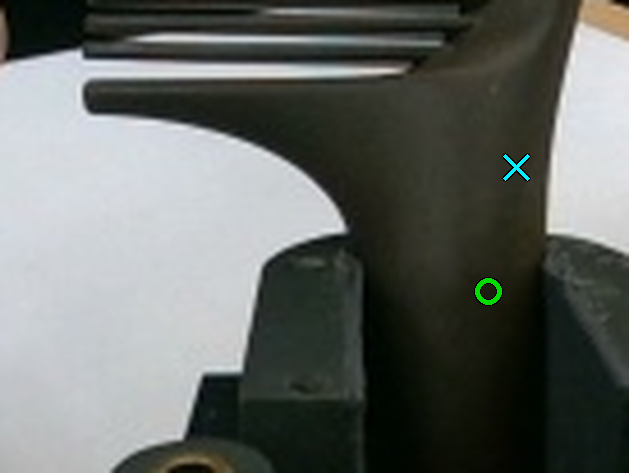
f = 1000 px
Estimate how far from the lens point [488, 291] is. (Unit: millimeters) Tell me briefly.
Point [488, 291] sits about 93 mm away.
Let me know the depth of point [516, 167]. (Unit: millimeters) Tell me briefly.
92 mm.
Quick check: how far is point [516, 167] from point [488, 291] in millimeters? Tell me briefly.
Close to 12 mm.
